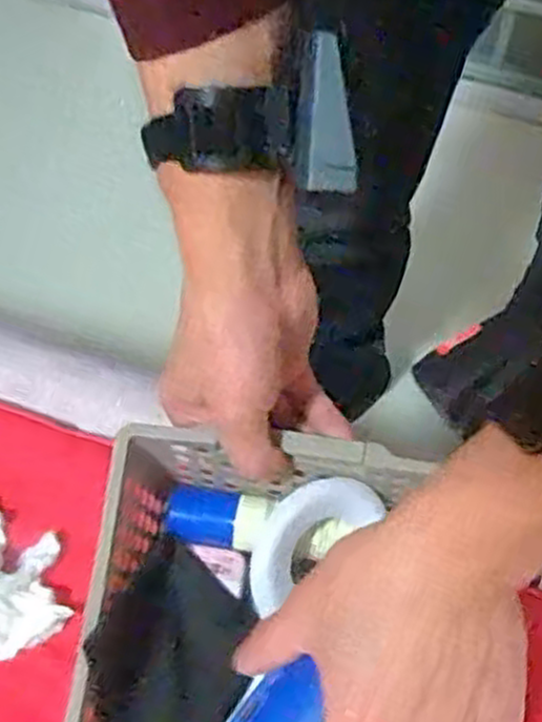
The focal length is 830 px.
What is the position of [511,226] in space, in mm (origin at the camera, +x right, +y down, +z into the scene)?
(307, -169, 1076)

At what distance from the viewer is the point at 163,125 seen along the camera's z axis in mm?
384

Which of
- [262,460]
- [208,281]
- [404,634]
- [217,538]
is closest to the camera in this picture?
[404,634]

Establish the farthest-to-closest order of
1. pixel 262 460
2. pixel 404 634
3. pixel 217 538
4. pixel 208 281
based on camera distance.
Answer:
pixel 217 538 → pixel 262 460 → pixel 208 281 → pixel 404 634

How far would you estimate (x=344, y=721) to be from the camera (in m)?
0.333

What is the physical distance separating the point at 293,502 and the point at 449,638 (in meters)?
0.139

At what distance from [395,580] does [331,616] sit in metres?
0.035

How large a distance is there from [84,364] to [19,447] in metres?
0.078

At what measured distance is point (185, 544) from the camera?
49.4 centimetres

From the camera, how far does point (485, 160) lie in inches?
42.54

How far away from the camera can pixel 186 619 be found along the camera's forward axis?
478 mm

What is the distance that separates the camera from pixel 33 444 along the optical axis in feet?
1.835

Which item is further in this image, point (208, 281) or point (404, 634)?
point (208, 281)

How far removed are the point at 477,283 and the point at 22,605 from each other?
76.9 cm

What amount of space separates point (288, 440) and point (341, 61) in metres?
0.190

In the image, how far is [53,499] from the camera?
533mm

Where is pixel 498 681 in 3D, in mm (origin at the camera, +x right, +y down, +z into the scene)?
(98, 138, 341)

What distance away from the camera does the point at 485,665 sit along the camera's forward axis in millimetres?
335

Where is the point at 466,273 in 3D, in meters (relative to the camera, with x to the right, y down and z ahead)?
(0.254, -0.110, 1.084)

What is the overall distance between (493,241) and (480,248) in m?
0.018

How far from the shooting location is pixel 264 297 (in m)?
0.405

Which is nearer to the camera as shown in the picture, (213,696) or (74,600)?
(213,696)

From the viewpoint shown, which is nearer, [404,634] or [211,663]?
[404,634]
